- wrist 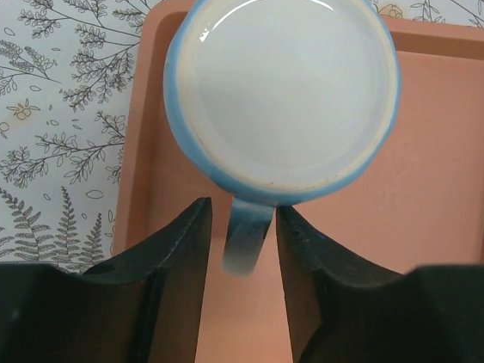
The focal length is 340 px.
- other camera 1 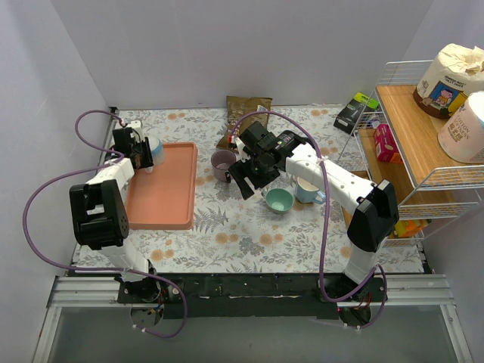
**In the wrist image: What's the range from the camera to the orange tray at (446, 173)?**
20.8 centimeters

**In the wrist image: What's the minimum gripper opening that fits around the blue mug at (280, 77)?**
8.0 centimeters

